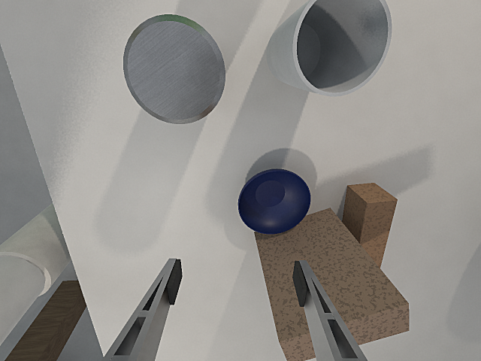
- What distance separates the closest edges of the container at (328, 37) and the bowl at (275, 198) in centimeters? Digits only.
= 9.5
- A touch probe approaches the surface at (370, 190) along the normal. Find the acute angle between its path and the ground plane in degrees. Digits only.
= 0
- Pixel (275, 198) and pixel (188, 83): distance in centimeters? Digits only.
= 21.9
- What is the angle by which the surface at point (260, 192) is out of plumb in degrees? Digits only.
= 89
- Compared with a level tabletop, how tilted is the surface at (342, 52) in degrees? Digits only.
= 88
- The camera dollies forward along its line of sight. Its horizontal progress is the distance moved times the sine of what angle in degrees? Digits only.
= 25
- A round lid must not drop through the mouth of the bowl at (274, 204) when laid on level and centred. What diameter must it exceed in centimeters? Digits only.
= 9.3
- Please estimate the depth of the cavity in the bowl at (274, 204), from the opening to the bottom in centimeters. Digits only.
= 2.9
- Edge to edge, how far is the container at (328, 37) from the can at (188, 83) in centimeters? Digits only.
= 4.8
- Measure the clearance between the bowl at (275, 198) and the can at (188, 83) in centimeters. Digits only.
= 10.2
